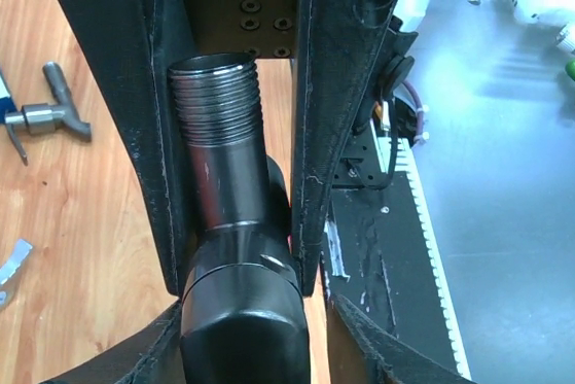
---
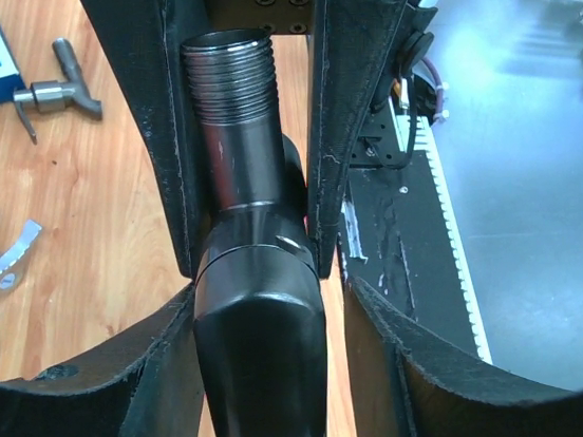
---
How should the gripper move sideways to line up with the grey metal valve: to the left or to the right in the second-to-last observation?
left
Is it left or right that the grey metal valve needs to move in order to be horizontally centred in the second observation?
right
